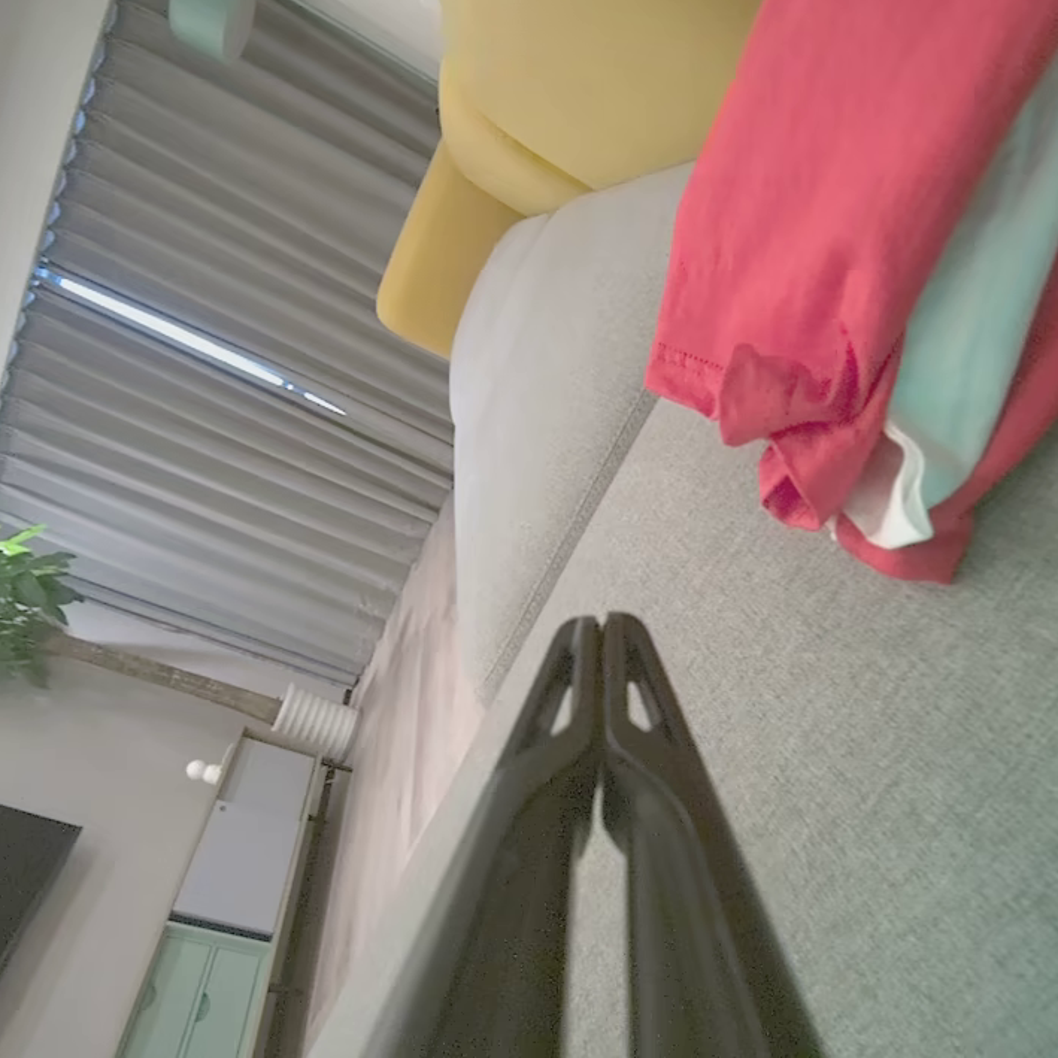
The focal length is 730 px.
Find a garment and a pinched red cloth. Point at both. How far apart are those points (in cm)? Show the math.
Garment: at (967, 332), depth: about 15.4 cm
Pinched red cloth: at (887, 67), depth: about 15.1 cm
Difference in the image plane: about 5.8 cm
Depth difference = 15.4 - 15.1 = 0.3 cm
Distance = sqrt(difference in the image plane^2 + depth difference^2) = sqrt(5.8^2 + 0.3^2) = 5.8 cm
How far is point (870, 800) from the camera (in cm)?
16.6
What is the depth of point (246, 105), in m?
3.021
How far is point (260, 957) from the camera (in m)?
2.234
